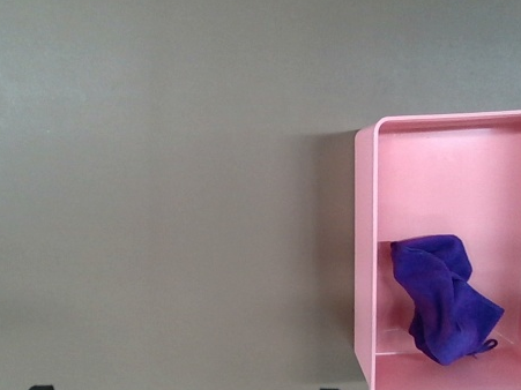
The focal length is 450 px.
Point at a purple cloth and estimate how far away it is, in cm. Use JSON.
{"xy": [453, 323], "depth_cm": 52.9}
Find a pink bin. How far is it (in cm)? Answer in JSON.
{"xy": [497, 179], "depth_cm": 55.8}
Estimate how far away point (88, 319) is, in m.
0.59
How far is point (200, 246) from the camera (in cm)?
57.4
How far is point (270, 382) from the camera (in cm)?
61.4
